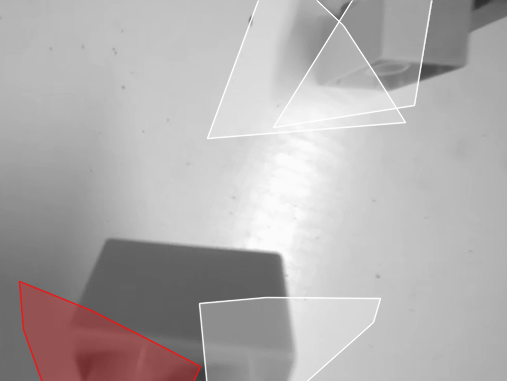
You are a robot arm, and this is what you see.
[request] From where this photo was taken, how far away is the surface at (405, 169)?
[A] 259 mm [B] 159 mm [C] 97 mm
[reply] [B] 159 mm
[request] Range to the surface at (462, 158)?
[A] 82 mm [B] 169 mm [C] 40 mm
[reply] [B] 169 mm
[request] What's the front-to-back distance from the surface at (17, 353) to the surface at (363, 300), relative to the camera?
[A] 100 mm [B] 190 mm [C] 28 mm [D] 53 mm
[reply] [D] 53 mm
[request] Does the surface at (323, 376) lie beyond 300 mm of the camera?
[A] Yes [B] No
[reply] [B] No
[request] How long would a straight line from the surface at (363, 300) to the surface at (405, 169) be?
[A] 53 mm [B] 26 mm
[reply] [A] 53 mm
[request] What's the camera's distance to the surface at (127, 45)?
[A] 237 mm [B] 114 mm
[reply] [B] 114 mm
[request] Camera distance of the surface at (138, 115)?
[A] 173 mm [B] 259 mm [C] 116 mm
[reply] [C] 116 mm
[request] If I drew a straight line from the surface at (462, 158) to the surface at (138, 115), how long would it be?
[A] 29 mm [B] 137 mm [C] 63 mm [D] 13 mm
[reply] [B] 137 mm
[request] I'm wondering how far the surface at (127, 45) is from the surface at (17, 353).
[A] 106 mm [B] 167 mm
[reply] [A] 106 mm
